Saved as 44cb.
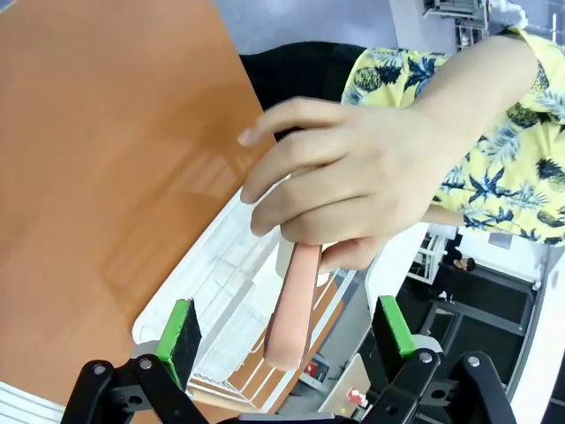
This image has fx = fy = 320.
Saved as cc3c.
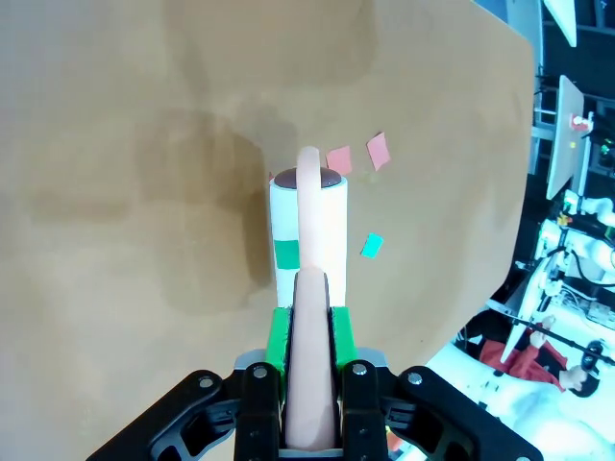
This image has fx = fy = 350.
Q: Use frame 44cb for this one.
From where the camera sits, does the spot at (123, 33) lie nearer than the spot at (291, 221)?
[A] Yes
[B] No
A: B
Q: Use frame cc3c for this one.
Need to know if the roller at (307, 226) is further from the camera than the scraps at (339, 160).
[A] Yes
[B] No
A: B
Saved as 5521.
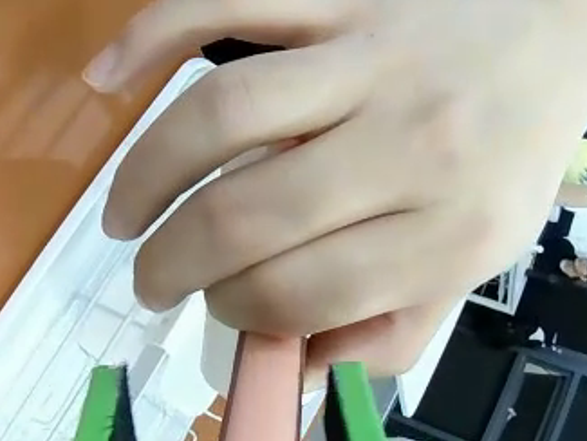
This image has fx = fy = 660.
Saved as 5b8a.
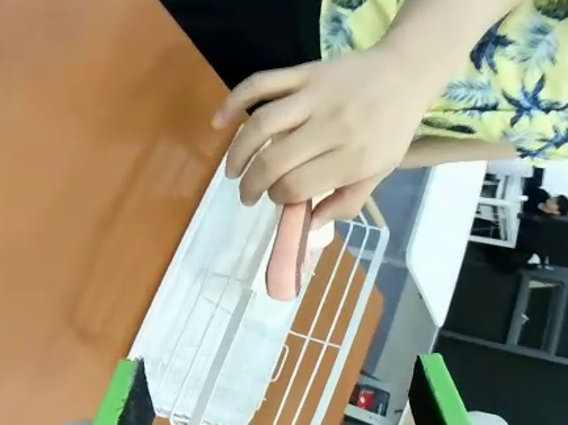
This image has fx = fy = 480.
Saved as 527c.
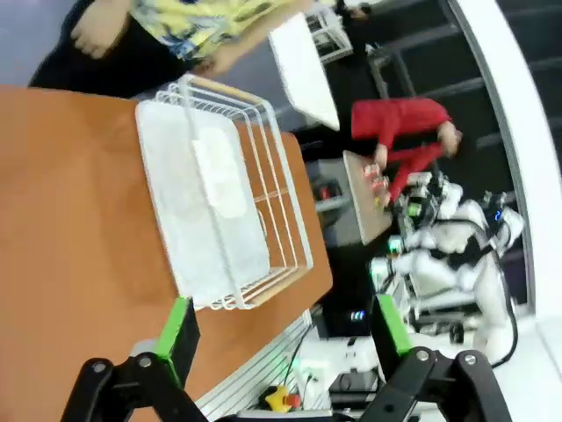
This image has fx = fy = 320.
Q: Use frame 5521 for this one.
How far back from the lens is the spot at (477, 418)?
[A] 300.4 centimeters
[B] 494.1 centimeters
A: B
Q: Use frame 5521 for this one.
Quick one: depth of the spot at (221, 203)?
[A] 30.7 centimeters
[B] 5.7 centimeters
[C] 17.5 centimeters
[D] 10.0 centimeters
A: C
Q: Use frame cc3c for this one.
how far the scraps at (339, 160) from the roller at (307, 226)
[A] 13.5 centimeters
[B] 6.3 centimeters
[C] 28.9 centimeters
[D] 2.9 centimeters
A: A
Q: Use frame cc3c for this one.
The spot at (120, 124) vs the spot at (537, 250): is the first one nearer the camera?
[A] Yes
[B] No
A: A
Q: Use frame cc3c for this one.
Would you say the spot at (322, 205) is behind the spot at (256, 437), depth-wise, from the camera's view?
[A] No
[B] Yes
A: B
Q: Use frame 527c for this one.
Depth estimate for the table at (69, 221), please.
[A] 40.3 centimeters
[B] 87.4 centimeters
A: A
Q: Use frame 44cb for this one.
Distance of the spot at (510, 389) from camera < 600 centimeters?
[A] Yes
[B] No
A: A
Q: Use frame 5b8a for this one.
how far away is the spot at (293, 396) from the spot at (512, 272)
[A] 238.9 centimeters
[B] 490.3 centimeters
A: B
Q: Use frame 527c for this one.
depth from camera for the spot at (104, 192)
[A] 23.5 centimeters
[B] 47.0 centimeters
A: B
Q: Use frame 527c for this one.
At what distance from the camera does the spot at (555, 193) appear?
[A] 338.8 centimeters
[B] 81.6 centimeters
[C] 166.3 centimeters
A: A
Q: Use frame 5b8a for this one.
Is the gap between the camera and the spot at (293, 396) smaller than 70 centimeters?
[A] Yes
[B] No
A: B
